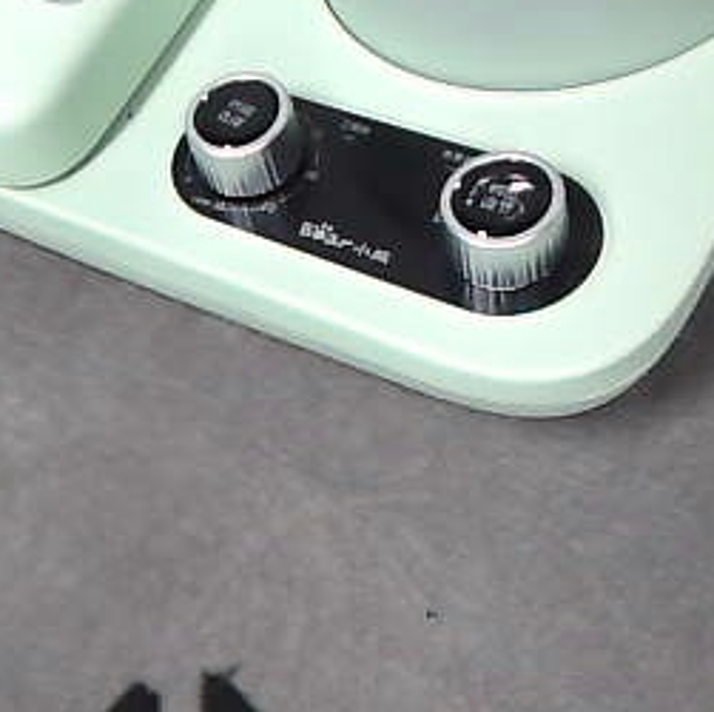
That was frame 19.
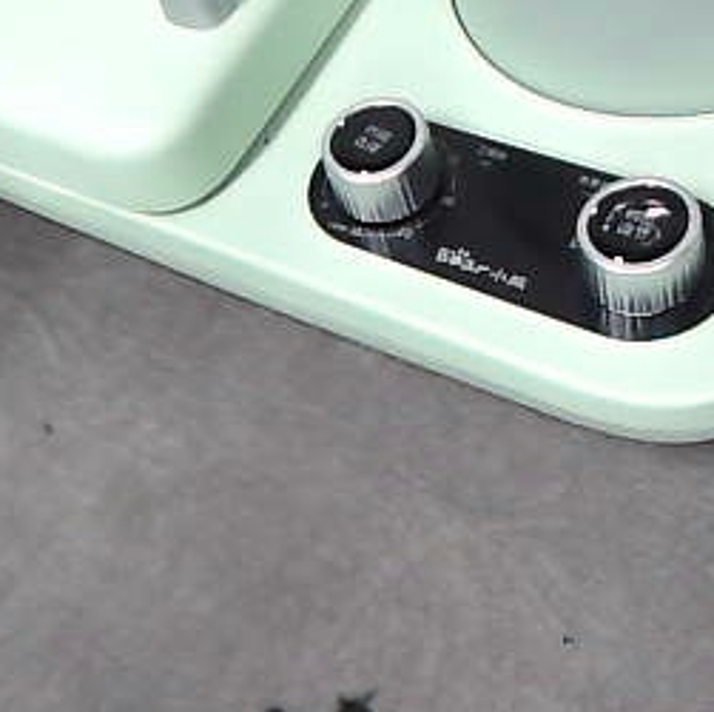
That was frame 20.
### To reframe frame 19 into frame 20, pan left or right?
Left.

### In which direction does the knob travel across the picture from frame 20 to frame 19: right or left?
Left.

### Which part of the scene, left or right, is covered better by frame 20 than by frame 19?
Left.

